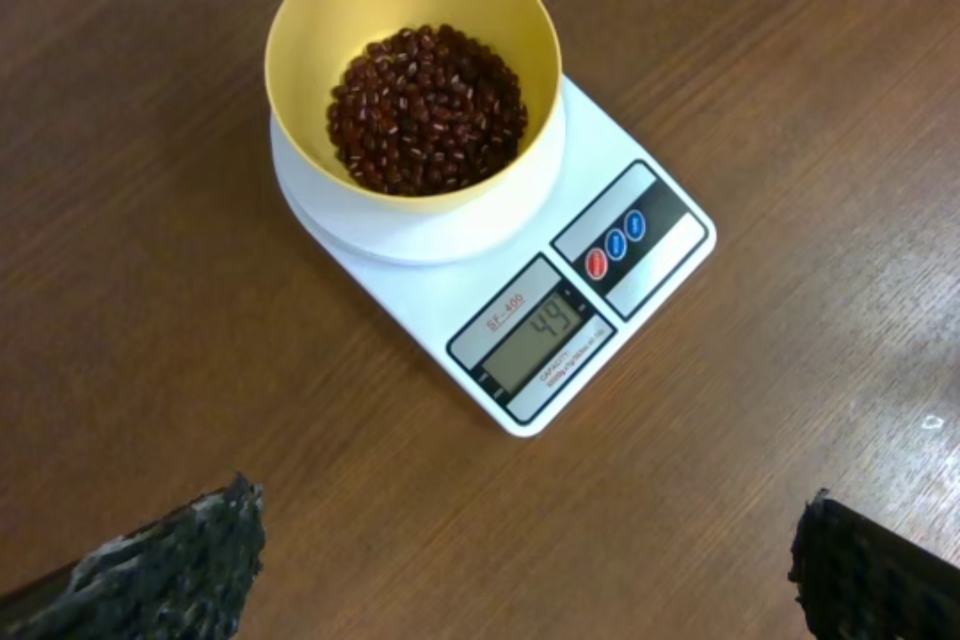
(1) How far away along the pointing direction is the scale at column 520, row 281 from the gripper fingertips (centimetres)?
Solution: 19.5 cm along the approach axis.
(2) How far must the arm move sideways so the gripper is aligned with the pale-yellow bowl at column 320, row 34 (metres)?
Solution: Best guess: 0.095 m left.
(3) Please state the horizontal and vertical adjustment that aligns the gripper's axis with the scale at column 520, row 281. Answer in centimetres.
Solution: Go 0.9 cm left and 3.6 cm down.
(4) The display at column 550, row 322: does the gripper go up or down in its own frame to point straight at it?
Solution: Go down.
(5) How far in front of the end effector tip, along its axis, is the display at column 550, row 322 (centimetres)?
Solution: About 18.7 cm along the axis.
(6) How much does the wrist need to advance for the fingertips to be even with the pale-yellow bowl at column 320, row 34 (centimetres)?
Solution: 21.1 cm or so.
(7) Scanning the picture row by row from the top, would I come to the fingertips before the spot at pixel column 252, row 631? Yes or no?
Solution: Yes.
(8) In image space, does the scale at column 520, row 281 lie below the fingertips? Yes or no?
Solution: No.
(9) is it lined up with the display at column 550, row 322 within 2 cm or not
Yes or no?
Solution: No.
